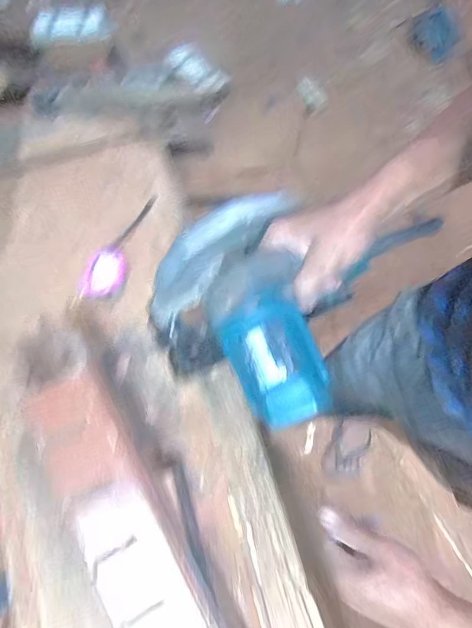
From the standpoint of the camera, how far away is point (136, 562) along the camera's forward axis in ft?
1.63

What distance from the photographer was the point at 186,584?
19.82 inches

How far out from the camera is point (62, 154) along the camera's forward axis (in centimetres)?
77.0

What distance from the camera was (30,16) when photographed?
2137mm

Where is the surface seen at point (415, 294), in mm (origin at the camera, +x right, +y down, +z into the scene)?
(237, -25, 548)

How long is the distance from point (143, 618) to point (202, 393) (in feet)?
0.98

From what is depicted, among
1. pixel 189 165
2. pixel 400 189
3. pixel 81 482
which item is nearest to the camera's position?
pixel 400 189

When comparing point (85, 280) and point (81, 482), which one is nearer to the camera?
point (81, 482)

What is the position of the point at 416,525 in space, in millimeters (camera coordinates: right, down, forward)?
(529, 621, 1215)

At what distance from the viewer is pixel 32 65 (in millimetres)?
830

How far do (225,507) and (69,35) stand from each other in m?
2.65

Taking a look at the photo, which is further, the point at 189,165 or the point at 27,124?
the point at 189,165

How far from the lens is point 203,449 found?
64.3 cm

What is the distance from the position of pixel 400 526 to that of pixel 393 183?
1165 millimetres

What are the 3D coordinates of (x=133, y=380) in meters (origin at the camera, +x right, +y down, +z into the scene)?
(-0.164, 0.106, 0.659)

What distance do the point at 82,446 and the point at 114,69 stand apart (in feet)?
7.17

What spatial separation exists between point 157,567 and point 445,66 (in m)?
2.43

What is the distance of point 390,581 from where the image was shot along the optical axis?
1.209ft

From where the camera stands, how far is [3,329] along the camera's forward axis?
2.427 feet

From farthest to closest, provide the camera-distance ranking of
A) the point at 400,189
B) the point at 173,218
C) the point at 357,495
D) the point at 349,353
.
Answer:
1. the point at 357,495
2. the point at 173,218
3. the point at 349,353
4. the point at 400,189

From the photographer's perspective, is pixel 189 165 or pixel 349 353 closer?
pixel 349 353

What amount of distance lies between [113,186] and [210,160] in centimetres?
84.7

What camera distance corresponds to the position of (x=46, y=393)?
1.808ft
